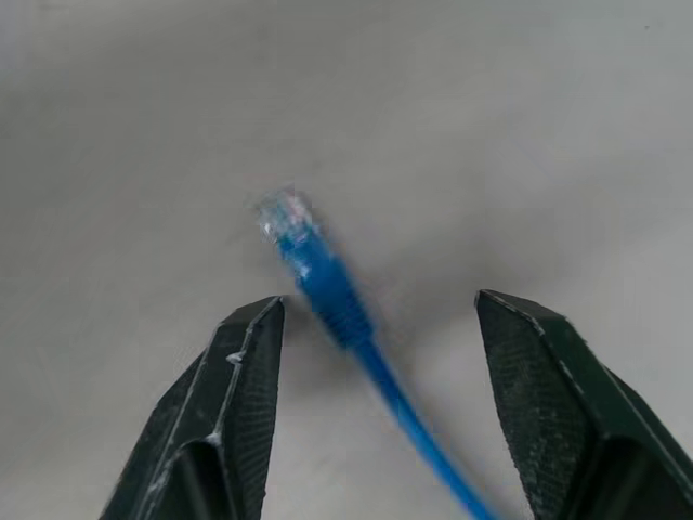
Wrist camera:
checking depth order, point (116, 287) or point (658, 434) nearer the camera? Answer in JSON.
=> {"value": "point (658, 434)"}
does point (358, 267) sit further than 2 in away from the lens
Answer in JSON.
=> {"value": true}
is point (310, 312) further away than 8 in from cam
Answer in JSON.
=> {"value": false}
